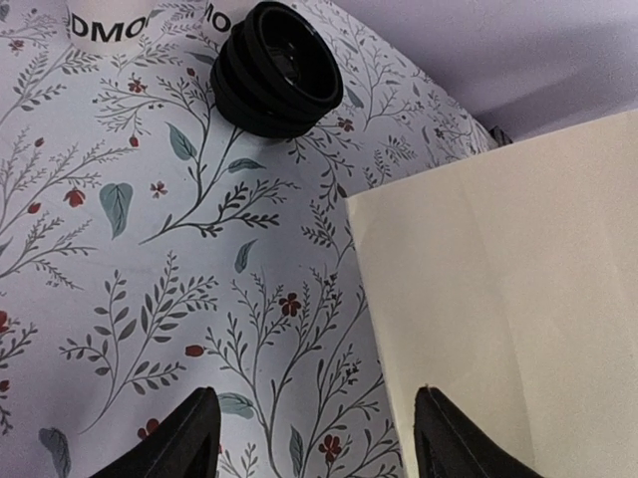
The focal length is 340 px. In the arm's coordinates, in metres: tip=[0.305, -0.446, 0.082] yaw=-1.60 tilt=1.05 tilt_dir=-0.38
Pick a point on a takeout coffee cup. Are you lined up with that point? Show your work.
Takeout coffee cup: at (105, 27)
Where the gripper would land if it went straight down: (237, 403)
Gap right in the picture ≈ -0.137 m
Gap up in the picture ≈ 0.207 m
Picture right, in the arm's axes = (cos(yaw), sin(yaw)) = (cos(-1.60), sin(-1.60)) = (-0.029, -1.000)
Picture up, in the arm's axes = (-sin(yaw), cos(yaw)) = (1.000, -0.029)
Move = gap right * picture right + gap up * picture up = -0.137 * (-0.029, -1.000) + 0.207 * (1.000, -0.029) = (0.211, 0.131) m
Target = tip + move = (0.305, -0.446) + (0.211, 0.131) = (0.516, -0.315) m
Length of the move = sqrt(0.211^2 + 0.131^2) = 0.248 m
Lined up (within 0.02 m)? 0.248 >= 0.02, so no
